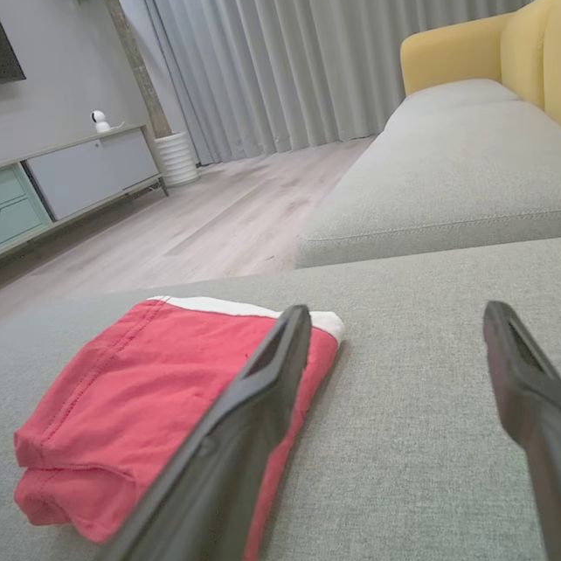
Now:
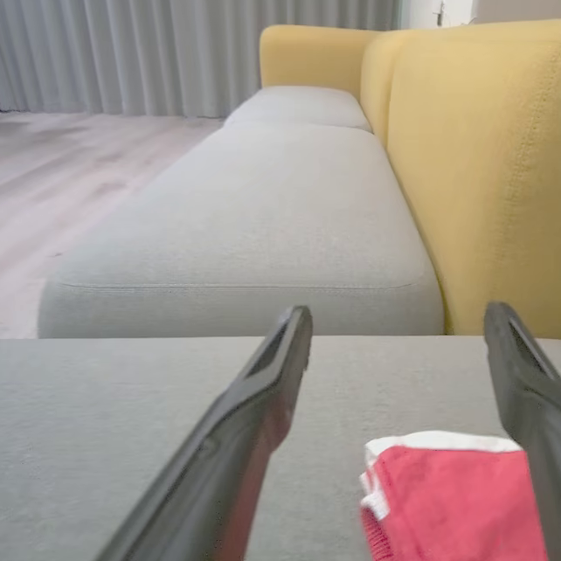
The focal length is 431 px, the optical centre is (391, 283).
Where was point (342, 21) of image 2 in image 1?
[472, 16]
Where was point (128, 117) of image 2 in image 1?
[296, 151]
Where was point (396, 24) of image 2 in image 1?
[529, 2]
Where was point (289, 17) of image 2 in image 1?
[422, 28]
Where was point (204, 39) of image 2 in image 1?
[349, 68]
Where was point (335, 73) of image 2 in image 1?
[472, 64]
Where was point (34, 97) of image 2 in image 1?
[224, 149]
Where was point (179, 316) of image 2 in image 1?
[405, 254]
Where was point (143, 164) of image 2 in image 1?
[317, 183]
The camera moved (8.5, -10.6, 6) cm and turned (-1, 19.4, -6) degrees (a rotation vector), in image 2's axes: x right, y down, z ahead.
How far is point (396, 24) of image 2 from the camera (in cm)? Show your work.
Match in image 1: (529, 2)
Lens distortion: small
Corrected for the turn = (529, 2) rotated by (1, -19.4, 6) degrees = (407, 16)
Parallax in x = 407 - 396 = 11 px
Pixels from centre = 407 - 391 = 16 px
Depth = (focal length * move right - pixels from centre * move ahead) / parallax = (431 * 8.5 - 16 * 6) / 11 = (3663.5 - 96) / 11 = 3567.5 / 11 = 324.3 cm
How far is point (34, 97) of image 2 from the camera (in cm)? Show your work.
Match in image 1: (224, 149)
Lens distortion: too large to triangulate
Depth by eye ~ 316.6 cm
